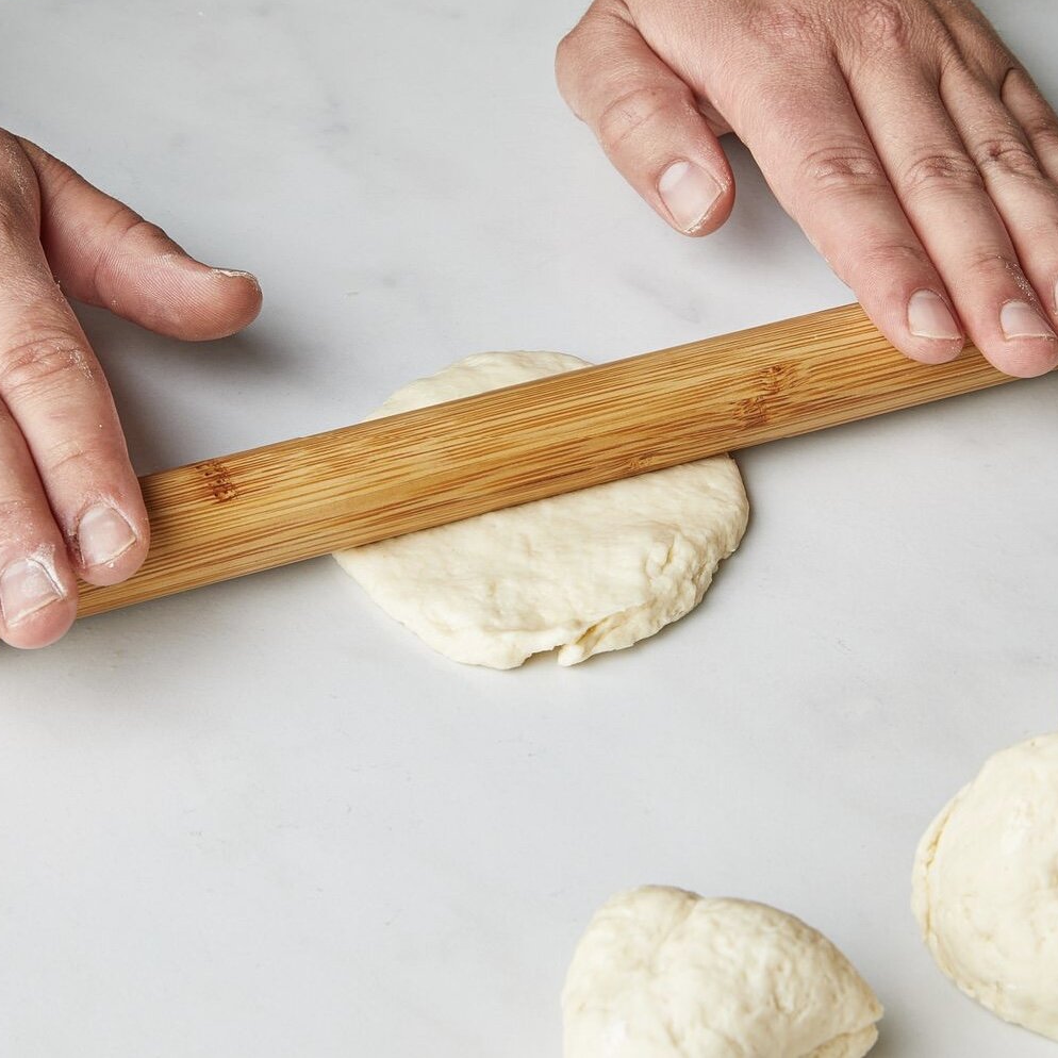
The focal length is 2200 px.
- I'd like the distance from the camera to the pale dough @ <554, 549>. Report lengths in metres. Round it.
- 0.55 m
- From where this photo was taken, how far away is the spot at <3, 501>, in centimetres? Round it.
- 51 cm
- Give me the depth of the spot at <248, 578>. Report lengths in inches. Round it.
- 22 in
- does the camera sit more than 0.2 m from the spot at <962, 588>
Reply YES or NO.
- YES
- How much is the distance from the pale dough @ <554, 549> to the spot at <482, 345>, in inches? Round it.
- 3 in
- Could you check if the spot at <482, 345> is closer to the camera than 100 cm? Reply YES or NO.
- YES
